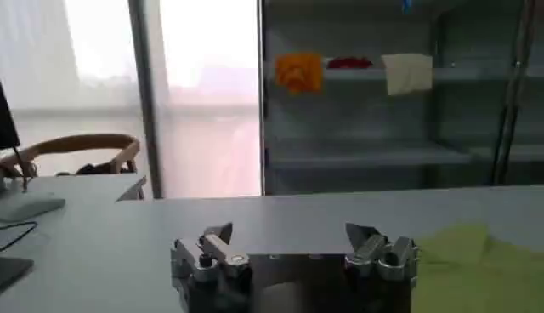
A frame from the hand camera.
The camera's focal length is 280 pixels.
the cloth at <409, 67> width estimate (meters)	0.192
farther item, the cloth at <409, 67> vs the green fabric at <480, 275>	cloth
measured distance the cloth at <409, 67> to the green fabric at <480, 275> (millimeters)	950
